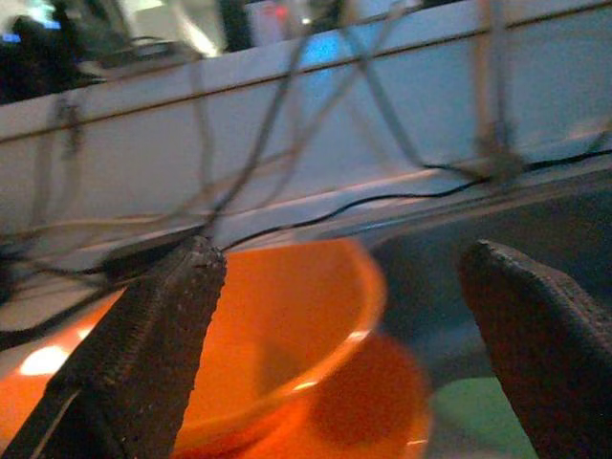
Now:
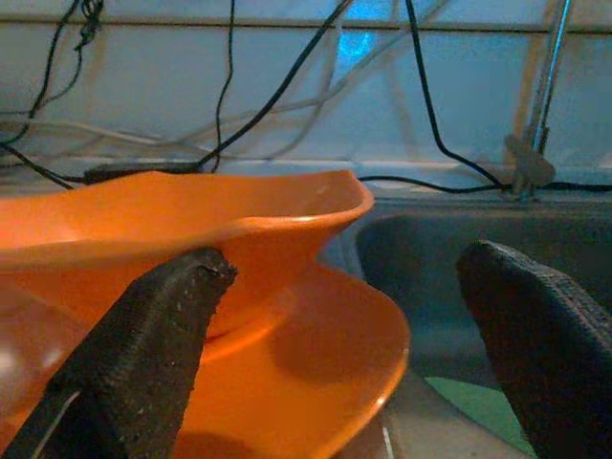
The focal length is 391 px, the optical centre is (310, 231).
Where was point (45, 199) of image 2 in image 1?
[81, 326]
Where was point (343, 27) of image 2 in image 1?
[300, 74]
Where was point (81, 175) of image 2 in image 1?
[94, 265]
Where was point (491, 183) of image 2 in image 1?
[471, 179]
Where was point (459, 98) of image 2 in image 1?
[423, 111]
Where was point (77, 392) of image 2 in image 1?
on the gripper
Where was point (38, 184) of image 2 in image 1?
[55, 283]
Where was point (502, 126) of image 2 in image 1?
[469, 126]
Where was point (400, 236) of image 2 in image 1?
[399, 254]
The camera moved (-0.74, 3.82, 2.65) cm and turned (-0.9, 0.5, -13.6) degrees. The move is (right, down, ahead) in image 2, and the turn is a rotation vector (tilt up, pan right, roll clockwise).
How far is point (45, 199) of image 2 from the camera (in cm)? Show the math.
In image 1: (81, 326)
Lens distortion: small
Corrected for the turn = (81, 326) rotated by (0.9, -0.5, 13.6) degrees = (62, 263)
Disparity in y = 263 - 199 = 64 px
Pixels from centre = 263 - 231 = 32 px
Depth = (focal length * move down - pixels from centre * move ahead) / disparity = (391 * 3.82 - 32 * 2.65) / 64 = (1493.62 - 84.8) / 64 = 1408.82 / 64 = 22.0 cm
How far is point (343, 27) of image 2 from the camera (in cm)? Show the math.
In image 1: (300, 74)
Lens distortion: small
Corrected for the turn = (300, 74) rotated by (0.9, -0.5, 13.6) degrees = (335, 69)
Disparity in y = 69 - 27 = 42 px
Pixels from centre = 69 - 231 = -162 px
Depth = (focal length * move down - pixels from centre * move ahead) / disparity = (391 * 3.82 - (-162) * 2.65) / 42 = (1493.62 - (-429.3)) / 42 = 1922.92 / 42 = 45.8 cm
